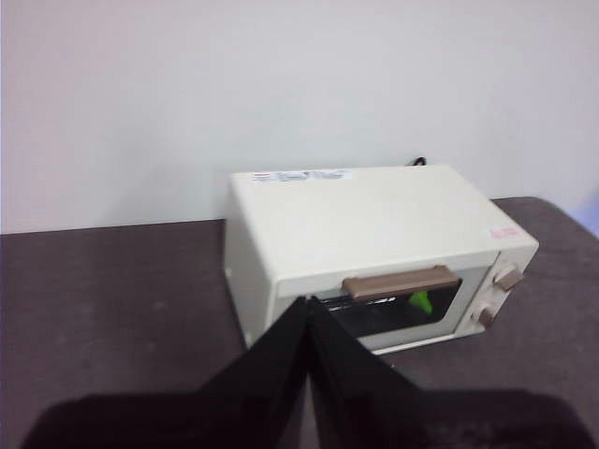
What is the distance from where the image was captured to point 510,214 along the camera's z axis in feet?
3.317

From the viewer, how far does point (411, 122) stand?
0.833 metres

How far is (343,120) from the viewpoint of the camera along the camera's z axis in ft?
2.559

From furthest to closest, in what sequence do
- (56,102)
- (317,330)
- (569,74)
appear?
(569,74), (56,102), (317,330)

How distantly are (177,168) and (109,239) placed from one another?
16.8cm

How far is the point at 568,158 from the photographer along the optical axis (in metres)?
1.062

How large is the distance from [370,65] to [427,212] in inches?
12.27

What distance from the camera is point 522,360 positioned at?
2.150ft

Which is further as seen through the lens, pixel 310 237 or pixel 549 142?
pixel 549 142

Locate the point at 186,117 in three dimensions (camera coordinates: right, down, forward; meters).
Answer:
(-0.191, -0.173, 0.681)

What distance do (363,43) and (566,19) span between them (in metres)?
0.416

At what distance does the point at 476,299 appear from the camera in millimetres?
586

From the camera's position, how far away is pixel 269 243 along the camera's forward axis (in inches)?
17.99

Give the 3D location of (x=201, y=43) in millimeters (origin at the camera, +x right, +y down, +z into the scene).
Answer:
(-152, -264, 619)

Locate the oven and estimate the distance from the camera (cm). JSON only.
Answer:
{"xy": [374, 248], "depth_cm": 48.0}

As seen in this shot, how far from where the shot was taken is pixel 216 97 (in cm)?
67.7

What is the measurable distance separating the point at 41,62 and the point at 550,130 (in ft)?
3.271

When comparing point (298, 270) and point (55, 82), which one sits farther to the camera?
point (55, 82)
